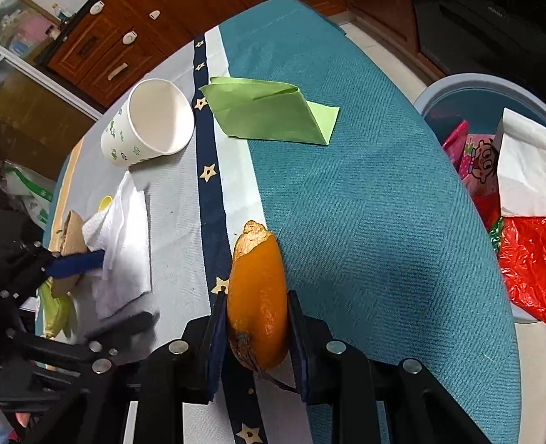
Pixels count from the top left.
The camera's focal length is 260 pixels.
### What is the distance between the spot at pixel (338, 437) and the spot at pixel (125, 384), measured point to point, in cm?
6.3 cm

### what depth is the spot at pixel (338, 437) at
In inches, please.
1.7 in

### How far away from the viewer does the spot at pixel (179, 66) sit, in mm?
309 mm

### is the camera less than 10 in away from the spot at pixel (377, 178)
yes

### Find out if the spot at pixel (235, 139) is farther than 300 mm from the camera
no

